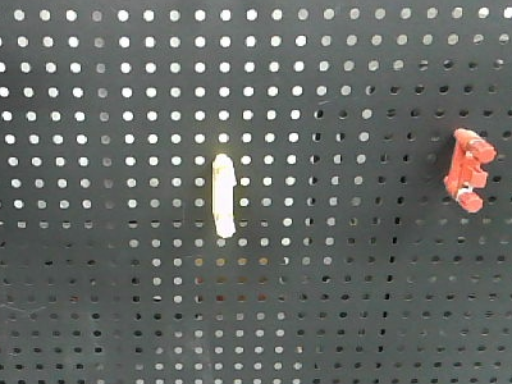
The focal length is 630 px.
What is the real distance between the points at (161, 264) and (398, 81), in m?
0.205
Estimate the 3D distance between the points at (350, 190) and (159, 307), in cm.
16.5
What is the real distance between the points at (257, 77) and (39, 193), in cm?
16.8
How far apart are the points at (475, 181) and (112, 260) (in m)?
0.252
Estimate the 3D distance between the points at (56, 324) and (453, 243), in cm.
30.3
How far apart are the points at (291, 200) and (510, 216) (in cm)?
16.0
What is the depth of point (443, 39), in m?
0.396
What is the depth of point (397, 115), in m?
0.419
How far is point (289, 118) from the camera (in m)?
0.416
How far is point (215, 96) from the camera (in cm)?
41.0
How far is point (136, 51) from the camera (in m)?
0.395
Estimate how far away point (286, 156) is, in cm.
42.7
